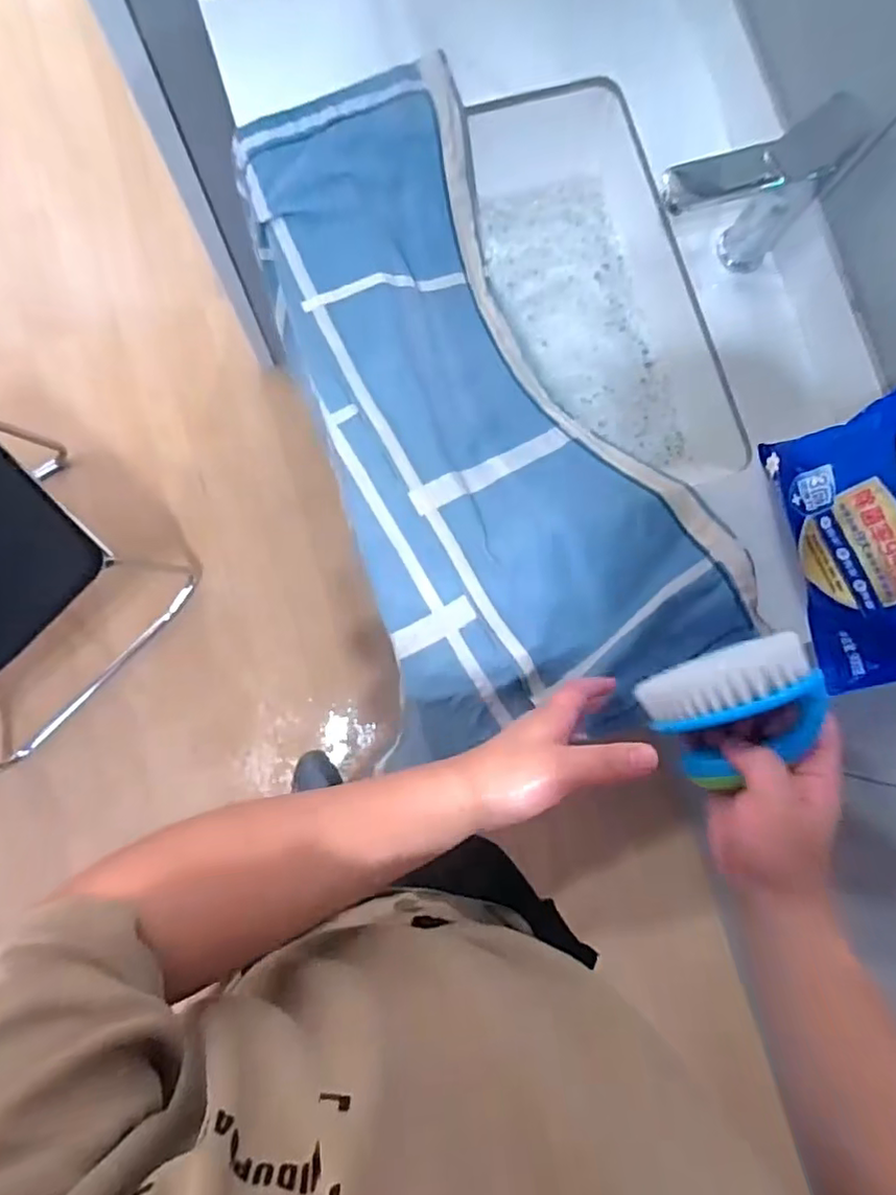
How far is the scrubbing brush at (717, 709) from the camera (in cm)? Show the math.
Opposite edges: (658, 733), (816, 667)
Real size parallel to the image plane ~ 10.6 cm
Size in pixels = sqrt((816 - 658)**2 + (733 - 667)**2) = 171 px
Focal length ~ 630 px
Depth = focal length * real size / size in pixels = 630 * 10.6 / 171 = 39.1 cm
